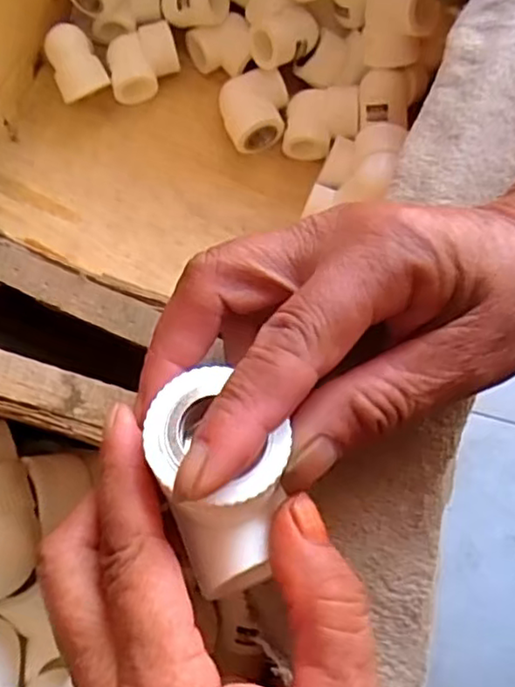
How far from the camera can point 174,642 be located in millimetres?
165

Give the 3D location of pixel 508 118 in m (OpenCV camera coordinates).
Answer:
(0.100, -0.092, 0.273)

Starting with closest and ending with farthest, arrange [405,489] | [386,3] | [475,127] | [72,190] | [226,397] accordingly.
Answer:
[226,397] → [405,489] → [475,127] → [386,3] → [72,190]

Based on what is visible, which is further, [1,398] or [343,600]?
[1,398]

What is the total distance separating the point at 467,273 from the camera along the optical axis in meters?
0.186

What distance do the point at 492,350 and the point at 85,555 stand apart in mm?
127

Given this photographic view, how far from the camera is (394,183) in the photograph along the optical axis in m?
0.276

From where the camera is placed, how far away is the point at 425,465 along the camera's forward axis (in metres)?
0.237

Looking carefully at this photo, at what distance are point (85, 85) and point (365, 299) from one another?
42.0 cm

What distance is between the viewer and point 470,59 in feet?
0.932

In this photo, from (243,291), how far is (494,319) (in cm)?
7.0

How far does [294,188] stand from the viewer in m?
0.534

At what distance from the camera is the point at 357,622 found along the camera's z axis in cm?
17.6

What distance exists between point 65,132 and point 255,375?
434mm

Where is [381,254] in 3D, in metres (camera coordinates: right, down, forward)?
(0.032, -0.024, 0.180)

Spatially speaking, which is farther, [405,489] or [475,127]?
[475,127]

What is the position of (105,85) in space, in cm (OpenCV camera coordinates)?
(-12.5, -21.1, 51.7)

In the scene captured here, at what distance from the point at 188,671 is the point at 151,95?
1.519 feet

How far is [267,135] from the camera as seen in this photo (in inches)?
20.35

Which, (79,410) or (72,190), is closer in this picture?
(79,410)

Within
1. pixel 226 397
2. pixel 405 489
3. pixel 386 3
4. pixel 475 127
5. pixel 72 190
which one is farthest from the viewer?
pixel 72 190

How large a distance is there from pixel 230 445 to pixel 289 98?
418 mm

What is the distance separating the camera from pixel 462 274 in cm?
18.6
